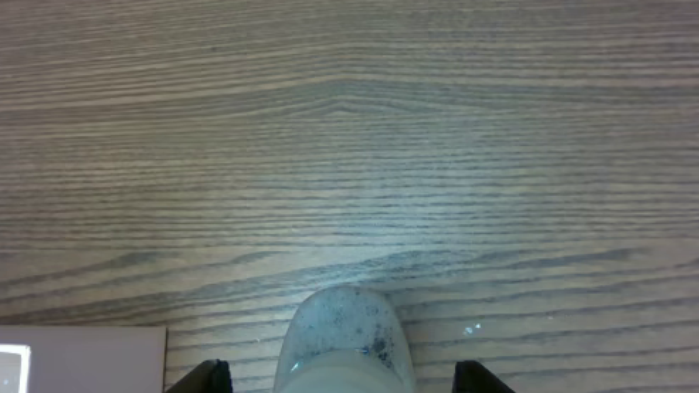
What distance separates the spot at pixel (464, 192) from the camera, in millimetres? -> 253
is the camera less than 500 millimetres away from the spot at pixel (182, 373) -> yes
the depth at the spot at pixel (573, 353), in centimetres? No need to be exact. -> 23
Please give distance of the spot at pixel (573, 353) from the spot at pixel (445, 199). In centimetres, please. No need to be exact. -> 10
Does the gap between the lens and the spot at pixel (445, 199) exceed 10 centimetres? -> yes
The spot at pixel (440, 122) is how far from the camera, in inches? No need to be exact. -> 10
